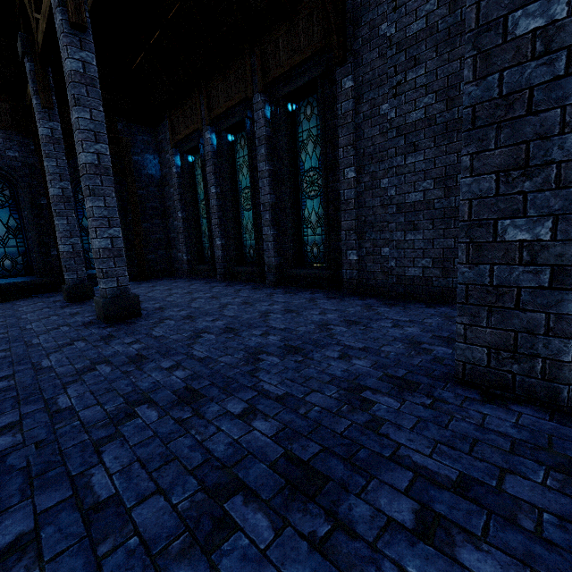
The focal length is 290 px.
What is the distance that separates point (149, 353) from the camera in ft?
13.4

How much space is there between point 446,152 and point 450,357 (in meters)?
4.06

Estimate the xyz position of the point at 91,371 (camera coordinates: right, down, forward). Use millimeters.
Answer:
(-2441, 1072, 3592)

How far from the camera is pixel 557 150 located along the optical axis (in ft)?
6.75

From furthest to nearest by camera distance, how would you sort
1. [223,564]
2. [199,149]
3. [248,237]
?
1. [199,149]
2. [248,237]
3. [223,564]

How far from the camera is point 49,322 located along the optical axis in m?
6.36

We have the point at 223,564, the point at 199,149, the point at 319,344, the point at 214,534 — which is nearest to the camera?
the point at 223,564

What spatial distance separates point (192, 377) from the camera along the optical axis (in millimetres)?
3246

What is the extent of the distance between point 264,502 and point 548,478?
1.66 meters

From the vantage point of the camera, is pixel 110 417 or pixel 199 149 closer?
pixel 110 417

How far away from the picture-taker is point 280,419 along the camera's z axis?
2.38m

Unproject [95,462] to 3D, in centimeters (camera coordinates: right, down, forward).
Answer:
(-136, 125, 203)

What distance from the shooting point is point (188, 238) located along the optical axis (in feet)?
43.7

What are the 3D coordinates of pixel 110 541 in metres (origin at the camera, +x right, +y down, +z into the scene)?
(-0.91, 1.32, 1.47)

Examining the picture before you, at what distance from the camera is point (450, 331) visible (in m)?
4.21

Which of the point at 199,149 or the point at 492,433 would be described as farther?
the point at 199,149

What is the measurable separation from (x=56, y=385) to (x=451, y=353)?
463 centimetres

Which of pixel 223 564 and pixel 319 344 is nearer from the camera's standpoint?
pixel 223 564

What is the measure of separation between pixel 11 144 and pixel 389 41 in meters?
12.7

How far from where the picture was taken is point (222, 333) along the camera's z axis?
15.6 feet

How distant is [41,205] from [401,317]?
13.3 meters

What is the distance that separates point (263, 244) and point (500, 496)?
878cm

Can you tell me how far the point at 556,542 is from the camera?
52.7 inches
